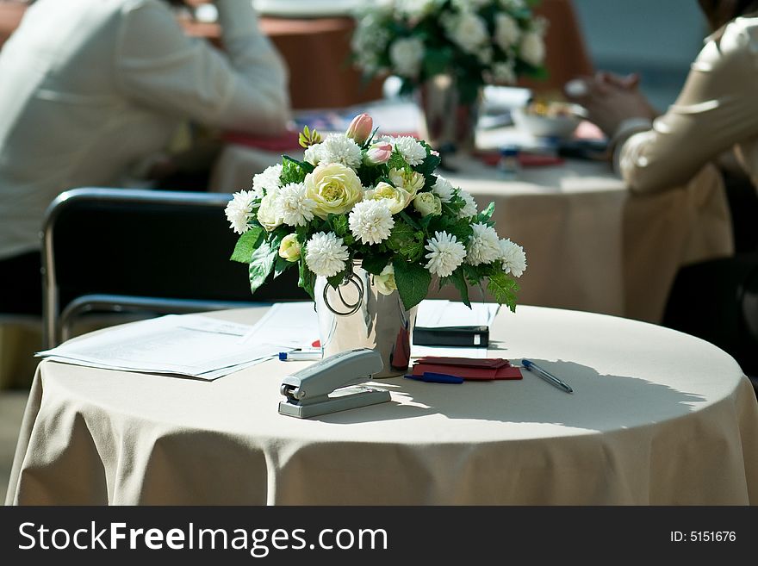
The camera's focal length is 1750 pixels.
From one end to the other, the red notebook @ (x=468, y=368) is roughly 0.13 metres.
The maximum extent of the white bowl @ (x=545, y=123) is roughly 0.15 metres.
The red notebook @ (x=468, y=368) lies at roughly 2.20 metres from the camera.
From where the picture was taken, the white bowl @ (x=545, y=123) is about 3.97 metres away.
